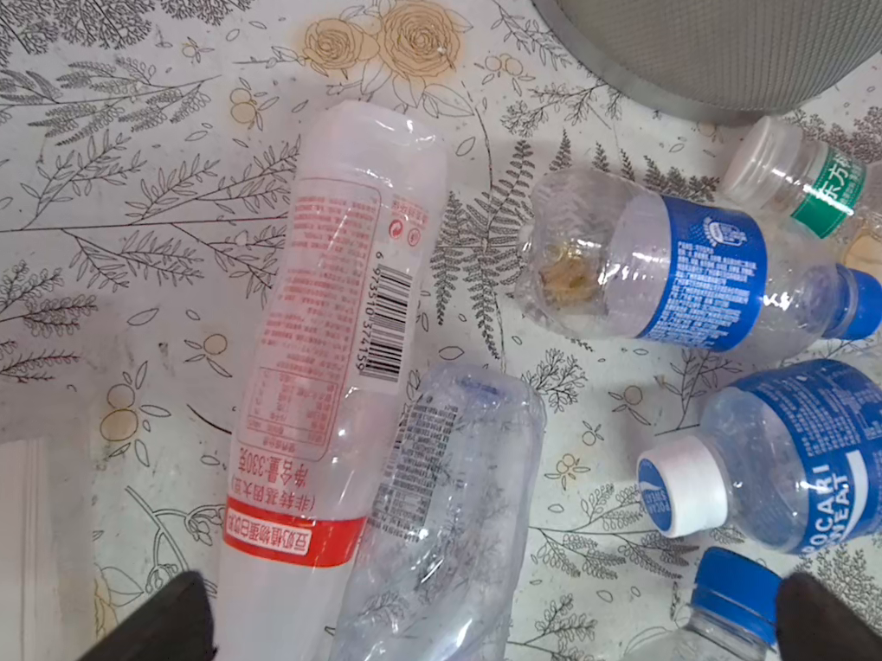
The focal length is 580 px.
Which side edge of the image does the red-cap bottle located at 319,359 fail to be nearer to than the blue-cap bottle located at 726,628, left or right?
Right
Which way should the blue-cap bottle located at 726,628 slide to get closer to the centre of the photo, left or right?
Left
Tearing strips off a print of this image starting at its bottom, which of the red-cap bottle located at 319,359 or the blue-cap bottle located at 726,628 is torn away first?
The blue-cap bottle
